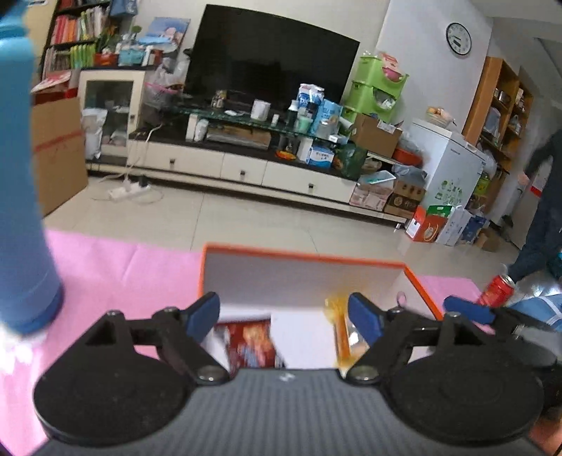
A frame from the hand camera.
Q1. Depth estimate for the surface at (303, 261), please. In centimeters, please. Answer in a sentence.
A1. Along the camera's viewing axis, the surface at (303, 261) is 31.4 cm out.

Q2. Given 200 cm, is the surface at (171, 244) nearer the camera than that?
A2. Yes

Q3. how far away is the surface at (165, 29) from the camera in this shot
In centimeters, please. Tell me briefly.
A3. The depth of the surface at (165, 29) is 131.3 cm.

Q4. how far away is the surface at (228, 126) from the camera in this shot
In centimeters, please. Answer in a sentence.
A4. Judging by eye, the surface at (228, 126) is 140.0 cm from the camera.

